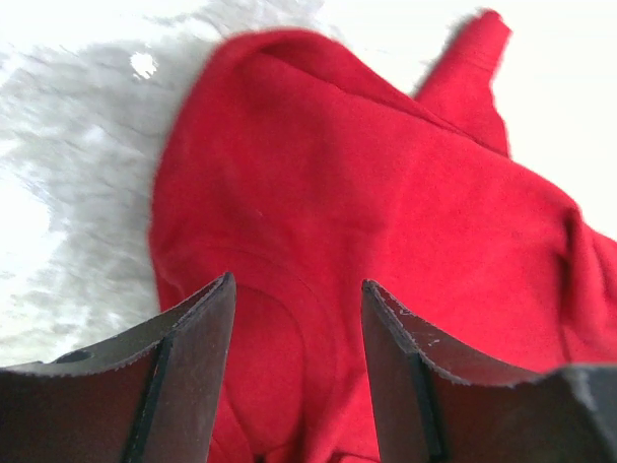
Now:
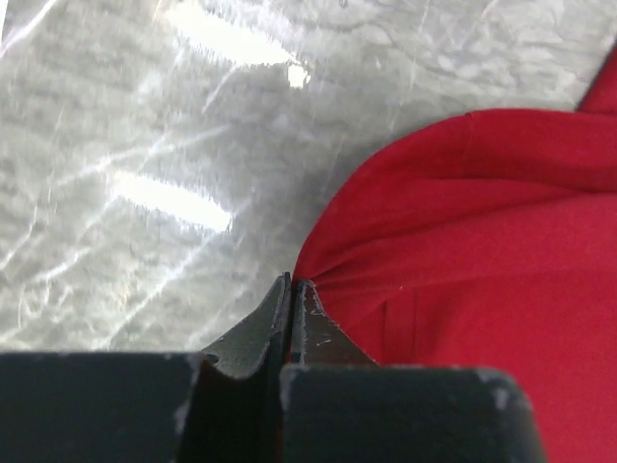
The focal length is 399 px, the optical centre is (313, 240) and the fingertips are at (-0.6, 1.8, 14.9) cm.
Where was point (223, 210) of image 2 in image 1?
[28, 251]
